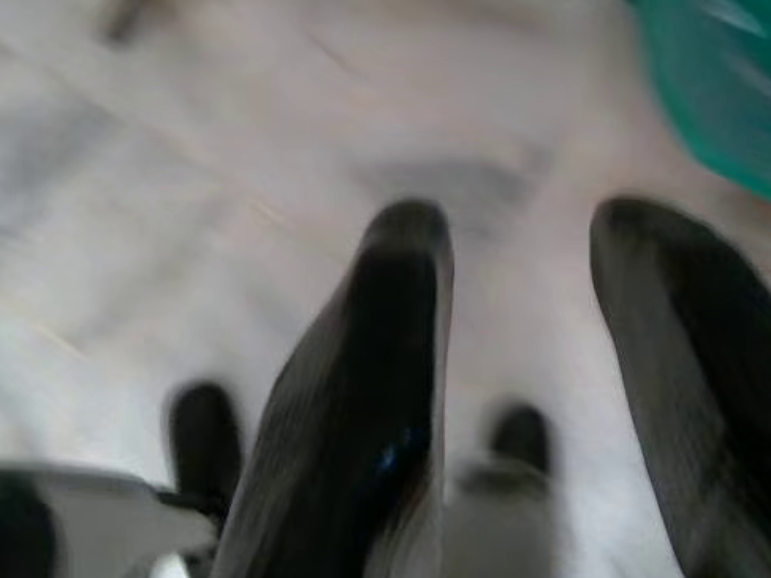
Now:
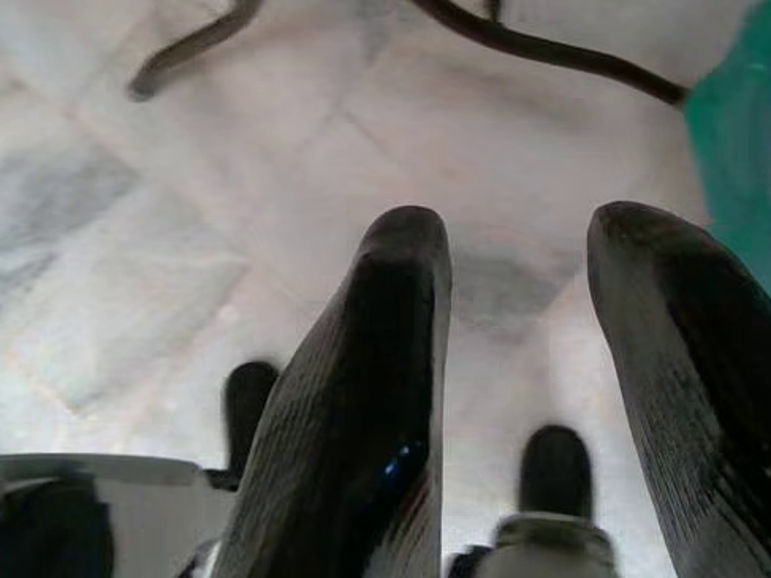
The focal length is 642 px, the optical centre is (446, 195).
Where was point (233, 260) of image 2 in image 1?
[220, 190]
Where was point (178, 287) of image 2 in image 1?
[168, 221]
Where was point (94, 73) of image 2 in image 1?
[69, 31]
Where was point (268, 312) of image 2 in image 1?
[257, 235]
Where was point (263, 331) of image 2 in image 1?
[254, 254]
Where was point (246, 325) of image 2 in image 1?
[237, 249]
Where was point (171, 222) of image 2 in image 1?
[157, 161]
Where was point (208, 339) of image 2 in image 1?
[202, 267]
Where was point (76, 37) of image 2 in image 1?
out of view
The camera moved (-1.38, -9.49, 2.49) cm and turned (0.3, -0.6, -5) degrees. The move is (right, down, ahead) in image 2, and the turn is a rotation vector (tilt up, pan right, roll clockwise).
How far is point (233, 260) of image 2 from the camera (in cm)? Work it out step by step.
Match in image 1: (220, 190)
Lens distortion: small
With the camera's turn undone = (220, 190) rotated by (-0.3, 0.6, 5) degrees = (229, 174)
Parallax in y = 174 - 260 = -86 px
Pixels from centre = 174 - 195 = -21 px
Depth = (focal length * move down - pixels from centre * move ahead) / parallax = (642 * (-9.49) - (-21) * 2.49) / (-86) = (-6092.58 - (-52.29)) / (-86) = -6040.29 / (-86) = 70.2 cm
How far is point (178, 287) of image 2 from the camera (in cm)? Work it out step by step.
Match in image 1: (168, 221)
Lens distortion: small
With the camera's turn undone = (168, 221) rotated by (-0.3, 0.6, 5) degrees = (175, 200)
Parallax in y = 200 - 287 = -87 px
Pixels from centre = 200 - 195 = 5 px
Depth = (focal length * move down - pixels from centre * move ahead) / parallax = (642 * (-9.49) - 5 * 2.49) / (-87) = (-6092.58 - 12.45) / (-87) = -6105.03 / (-87) = 70.2 cm
